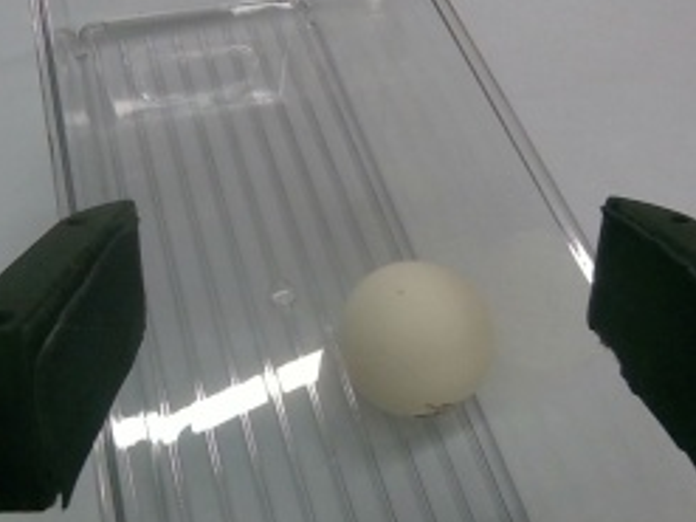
the white table tennis ball near (418,331) width: 3.9 cm.
measured depth of the white table tennis ball near (418,331): 14.8 cm.
